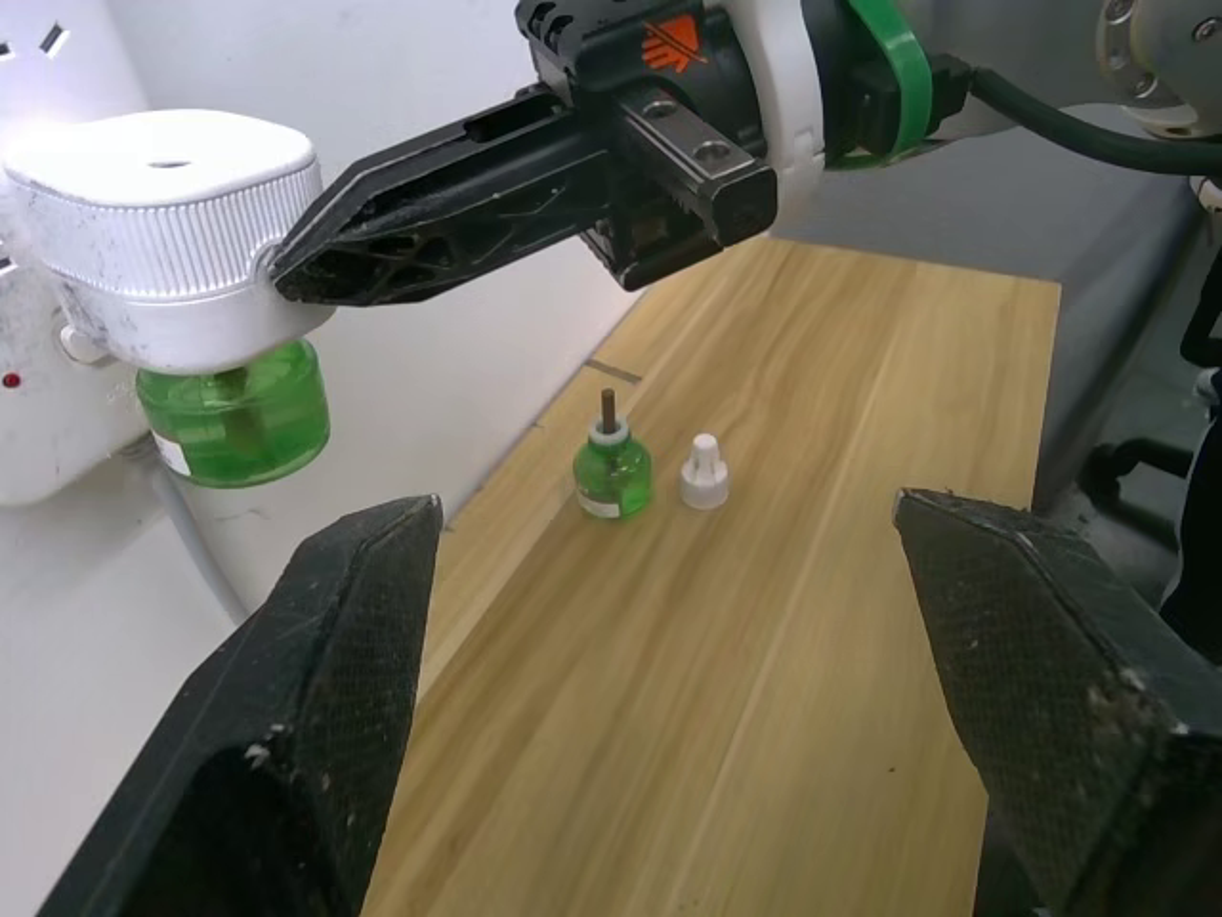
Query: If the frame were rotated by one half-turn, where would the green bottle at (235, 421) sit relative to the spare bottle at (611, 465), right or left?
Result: Right
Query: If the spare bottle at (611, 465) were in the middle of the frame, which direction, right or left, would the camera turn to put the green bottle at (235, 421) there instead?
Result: Left
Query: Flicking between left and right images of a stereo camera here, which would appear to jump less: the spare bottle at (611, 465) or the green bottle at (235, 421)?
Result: The spare bottle
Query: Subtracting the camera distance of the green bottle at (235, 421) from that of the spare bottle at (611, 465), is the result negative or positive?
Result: Positive
